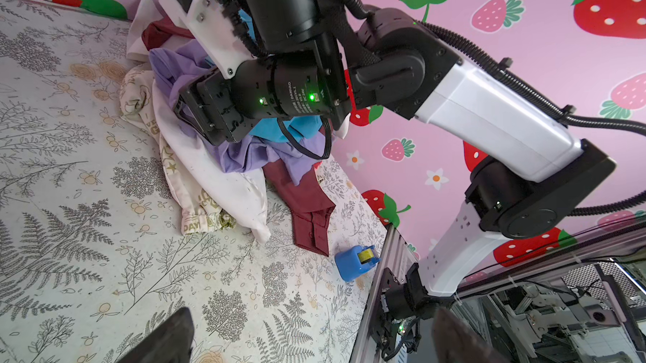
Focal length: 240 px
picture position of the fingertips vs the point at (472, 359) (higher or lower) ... Higher.
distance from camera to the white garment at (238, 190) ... 35.5 centimetres.
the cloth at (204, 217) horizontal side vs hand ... Left.
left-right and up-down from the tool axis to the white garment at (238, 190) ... 10.9 centimetres to the left; 8.6 centimetres down.
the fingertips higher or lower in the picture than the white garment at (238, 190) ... Lower.
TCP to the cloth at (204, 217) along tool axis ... 21.9 centimetres.
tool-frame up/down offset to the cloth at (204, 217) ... 10.9 centimetres down.
